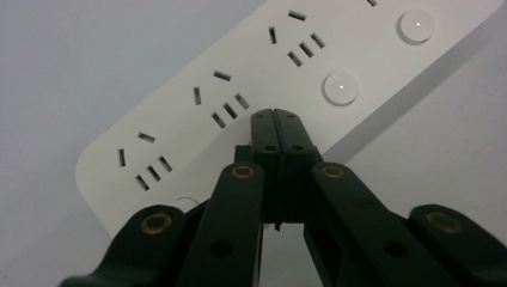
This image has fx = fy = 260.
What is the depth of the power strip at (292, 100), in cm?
11.3
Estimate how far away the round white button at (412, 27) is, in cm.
10.8
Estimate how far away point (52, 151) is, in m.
0.143
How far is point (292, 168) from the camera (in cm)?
7.9
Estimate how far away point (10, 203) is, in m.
0.141
